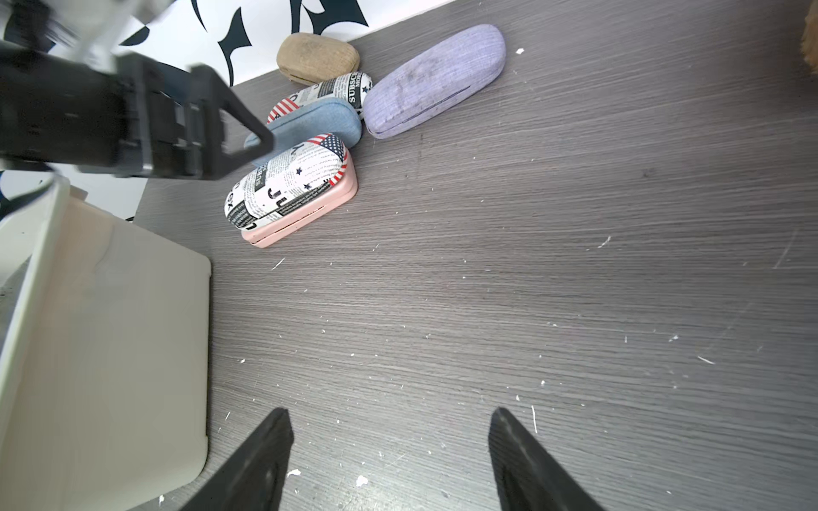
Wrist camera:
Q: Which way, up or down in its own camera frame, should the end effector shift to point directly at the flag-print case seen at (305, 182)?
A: To aim directly at the flag-print case seen at (305, 182), the end effector must shift, in its own camera frame, up.
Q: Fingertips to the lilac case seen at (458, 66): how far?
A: The distance from the fingertips to the lilac case seen at (458, 66) is 30.4cm.
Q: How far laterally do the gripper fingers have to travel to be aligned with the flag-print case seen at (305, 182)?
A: Compared with the fingertips, the flag-print case seen at (305, 182) sits off to the side by 9.5cm left.
